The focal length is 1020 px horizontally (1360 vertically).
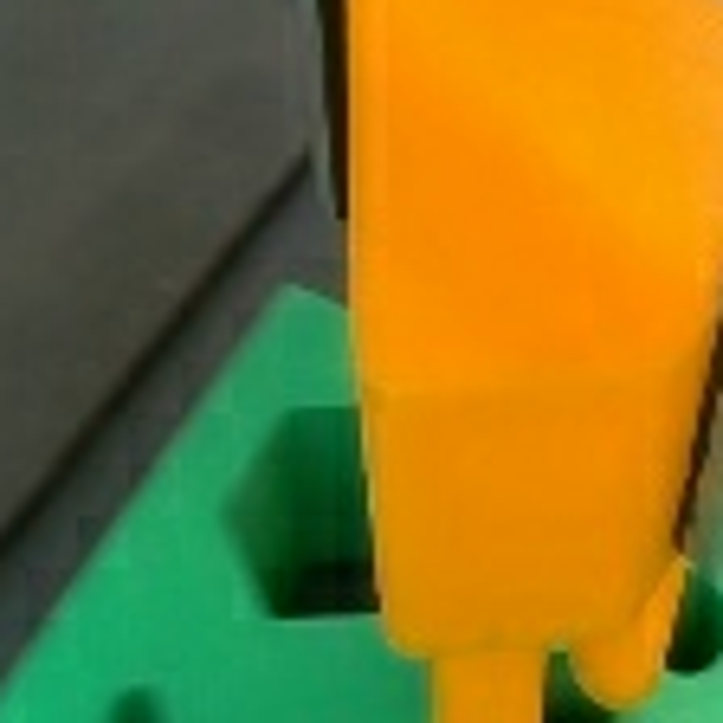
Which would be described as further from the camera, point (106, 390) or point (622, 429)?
point (106, 390)

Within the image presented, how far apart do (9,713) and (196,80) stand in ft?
0.63

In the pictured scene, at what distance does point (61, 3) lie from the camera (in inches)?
12.94

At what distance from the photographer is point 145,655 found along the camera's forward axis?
224 mm

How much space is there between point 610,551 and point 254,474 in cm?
14.1

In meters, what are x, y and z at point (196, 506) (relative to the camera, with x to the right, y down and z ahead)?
(-0.039, 0.026, 0.246)

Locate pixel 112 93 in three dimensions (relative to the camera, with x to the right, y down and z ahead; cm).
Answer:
(-7.8, -6.3, 34.0)

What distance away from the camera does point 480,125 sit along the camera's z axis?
0.404 ft

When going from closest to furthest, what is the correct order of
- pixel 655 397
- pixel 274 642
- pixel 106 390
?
pixel 655 397 → pixel 274 642 → pixel 106 390

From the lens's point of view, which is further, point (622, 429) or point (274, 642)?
point (274, 642)

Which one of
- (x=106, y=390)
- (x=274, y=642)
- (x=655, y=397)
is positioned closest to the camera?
(x=655, y=397)

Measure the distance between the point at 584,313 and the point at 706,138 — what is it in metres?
0.02

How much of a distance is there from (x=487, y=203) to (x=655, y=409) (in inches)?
1.03

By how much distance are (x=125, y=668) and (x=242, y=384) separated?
0.07 metres

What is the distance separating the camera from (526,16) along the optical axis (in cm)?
13.3

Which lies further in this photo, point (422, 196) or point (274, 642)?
point (274, 642)

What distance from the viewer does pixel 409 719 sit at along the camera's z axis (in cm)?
20.8

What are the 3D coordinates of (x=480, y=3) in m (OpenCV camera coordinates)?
(0.016, -0.034, 0.134)

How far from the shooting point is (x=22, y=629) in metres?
0.29

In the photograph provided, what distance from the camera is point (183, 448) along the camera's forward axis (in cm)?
25.6

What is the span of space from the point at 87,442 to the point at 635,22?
9.39 inches

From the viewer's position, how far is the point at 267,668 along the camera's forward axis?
219 millimetres

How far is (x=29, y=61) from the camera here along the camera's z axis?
1.056ft
